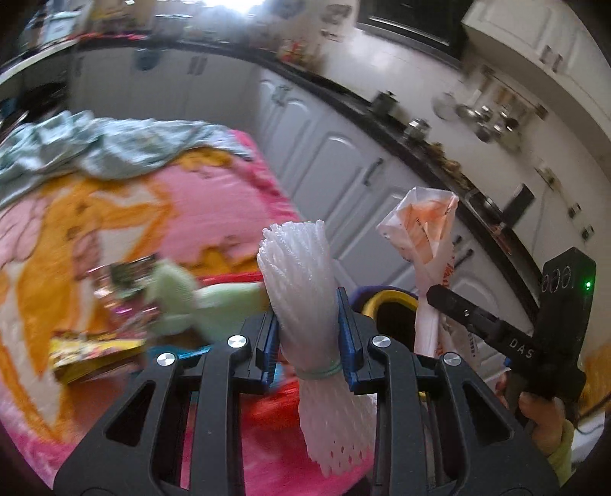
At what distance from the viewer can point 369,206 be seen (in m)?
0.88

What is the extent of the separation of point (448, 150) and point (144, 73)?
70.70 inches

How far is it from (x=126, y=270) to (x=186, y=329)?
10.8 cm

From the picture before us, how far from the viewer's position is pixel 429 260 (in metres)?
0.20

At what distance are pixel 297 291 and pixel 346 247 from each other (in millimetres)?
906

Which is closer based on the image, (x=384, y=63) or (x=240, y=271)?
(x=240, y=271)

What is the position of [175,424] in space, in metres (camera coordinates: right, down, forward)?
(-0.039, 0.055, 0.046)

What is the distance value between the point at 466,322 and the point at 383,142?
761mm

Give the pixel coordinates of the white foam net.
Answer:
(302,290)

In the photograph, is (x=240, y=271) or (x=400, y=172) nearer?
(x=240, y=271)

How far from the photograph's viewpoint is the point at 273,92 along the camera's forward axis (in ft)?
3.89

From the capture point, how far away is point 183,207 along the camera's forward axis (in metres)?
0.35

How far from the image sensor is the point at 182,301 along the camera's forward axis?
0.21 m

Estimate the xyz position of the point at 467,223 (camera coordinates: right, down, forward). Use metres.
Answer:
(0.497, -0.057, 0.597)

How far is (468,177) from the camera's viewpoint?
3.251ft

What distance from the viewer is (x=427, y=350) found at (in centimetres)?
18.2

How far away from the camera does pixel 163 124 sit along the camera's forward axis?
1.433ft

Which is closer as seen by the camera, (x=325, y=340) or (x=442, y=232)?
(x=325, y=340)
